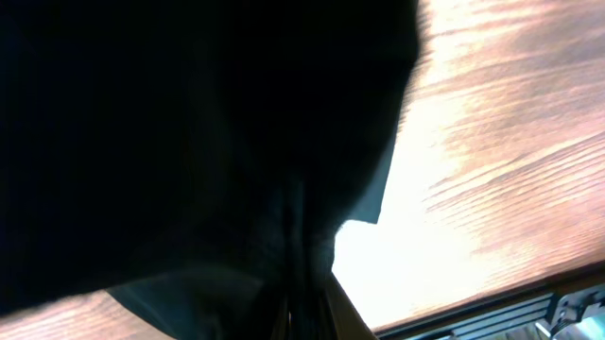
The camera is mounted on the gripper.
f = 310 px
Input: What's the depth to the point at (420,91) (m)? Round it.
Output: 0.23 m
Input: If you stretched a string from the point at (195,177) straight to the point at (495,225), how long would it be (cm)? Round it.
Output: 30 cm
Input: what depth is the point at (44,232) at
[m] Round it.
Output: 0.22 m
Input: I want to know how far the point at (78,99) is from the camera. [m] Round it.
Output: 0.19 m
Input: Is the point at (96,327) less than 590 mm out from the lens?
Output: yes
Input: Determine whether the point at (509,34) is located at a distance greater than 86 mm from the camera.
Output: yes
